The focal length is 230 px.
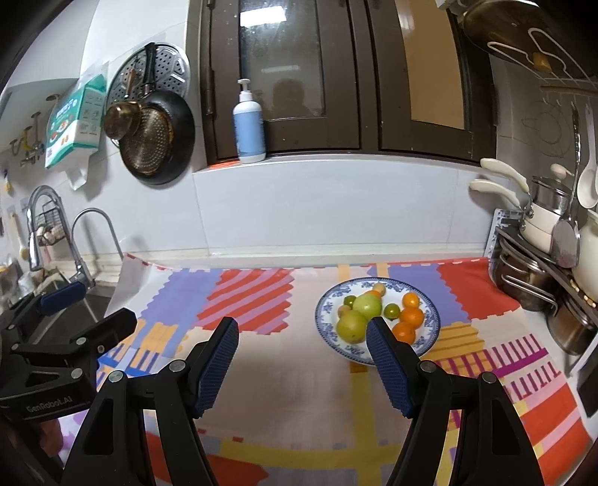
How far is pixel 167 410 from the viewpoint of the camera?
49mm

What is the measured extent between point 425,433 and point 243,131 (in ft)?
1.59

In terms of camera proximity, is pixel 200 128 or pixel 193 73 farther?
pixel 200 128

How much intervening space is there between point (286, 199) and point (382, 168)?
0.666 feet

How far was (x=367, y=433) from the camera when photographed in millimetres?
198

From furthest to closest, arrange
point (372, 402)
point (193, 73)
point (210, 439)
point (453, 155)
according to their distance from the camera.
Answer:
point (453, 155), point (193, 73), point (372, 402), point (210, 439)

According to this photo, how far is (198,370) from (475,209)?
594 mm

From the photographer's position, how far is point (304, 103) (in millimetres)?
424

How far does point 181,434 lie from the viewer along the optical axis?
4.2 centimetres

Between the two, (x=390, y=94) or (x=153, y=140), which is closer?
(x=153, y=140)

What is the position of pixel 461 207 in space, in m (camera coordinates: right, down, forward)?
(0.365, -0.113, 0.430)

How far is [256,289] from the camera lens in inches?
18.35

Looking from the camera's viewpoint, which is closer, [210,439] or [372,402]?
[210,439]

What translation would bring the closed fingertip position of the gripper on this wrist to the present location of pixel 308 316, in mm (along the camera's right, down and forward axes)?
(11, 67, 262)

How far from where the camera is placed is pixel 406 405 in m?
0.06

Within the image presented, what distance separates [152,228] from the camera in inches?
19.92

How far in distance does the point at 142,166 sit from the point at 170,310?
1.048 ft

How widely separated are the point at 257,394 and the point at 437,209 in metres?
0.49

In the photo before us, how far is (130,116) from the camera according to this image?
0.30 meters

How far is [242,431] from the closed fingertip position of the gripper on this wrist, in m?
0.20

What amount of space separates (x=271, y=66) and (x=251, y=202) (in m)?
0.33

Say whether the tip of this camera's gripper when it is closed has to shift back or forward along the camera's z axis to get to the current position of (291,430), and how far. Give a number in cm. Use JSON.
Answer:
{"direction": "forward", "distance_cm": 8.3}

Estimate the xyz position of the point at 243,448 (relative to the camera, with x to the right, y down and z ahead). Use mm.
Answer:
(-66, 216, 188)

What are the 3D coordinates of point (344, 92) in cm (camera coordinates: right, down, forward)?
(8.9, -35.2, 39.6)

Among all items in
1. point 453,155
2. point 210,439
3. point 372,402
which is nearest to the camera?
point 210,439

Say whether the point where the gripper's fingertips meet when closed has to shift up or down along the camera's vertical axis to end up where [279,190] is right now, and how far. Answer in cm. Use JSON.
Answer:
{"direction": "up", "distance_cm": 16.9}

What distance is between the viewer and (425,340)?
0.30 meters
